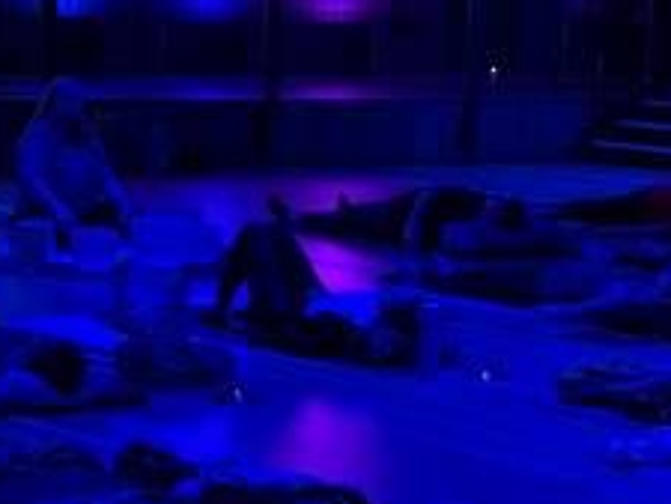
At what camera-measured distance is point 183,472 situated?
19.9 ft

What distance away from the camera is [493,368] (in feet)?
26.8

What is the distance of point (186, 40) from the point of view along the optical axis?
19.3 m

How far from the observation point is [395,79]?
19964 millimetres

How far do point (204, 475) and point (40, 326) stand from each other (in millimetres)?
2482

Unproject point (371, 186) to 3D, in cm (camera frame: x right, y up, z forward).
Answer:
(23, 43, 1513)

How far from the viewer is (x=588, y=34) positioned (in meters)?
19.6

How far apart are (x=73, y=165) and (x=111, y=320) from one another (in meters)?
2.36

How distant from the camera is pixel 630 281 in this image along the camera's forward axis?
394 inches

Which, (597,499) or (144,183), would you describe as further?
(144,183)

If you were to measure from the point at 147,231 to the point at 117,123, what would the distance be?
16.3ft

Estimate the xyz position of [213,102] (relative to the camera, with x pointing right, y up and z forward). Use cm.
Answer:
(-87, 106, 1639)

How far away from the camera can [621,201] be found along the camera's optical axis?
12.9 metres

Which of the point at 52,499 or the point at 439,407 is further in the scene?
the point at 439,407

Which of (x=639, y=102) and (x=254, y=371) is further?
(x=639, y=102)

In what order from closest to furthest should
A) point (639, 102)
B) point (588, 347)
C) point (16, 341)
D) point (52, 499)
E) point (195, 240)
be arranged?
point (52, 499) < point (16, 341) < point (588, 347) < point (195, 240) < point (639, 102)

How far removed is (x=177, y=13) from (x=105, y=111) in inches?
151

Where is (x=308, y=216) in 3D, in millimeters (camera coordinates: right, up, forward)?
(-144, 191, 12314)

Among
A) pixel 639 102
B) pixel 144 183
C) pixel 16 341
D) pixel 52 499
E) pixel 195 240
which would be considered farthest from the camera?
pixel 639 102

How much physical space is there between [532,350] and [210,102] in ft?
26.1

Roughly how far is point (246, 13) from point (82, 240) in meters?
9.57

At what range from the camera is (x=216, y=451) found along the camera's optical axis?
6.67 m

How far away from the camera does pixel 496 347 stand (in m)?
8.74
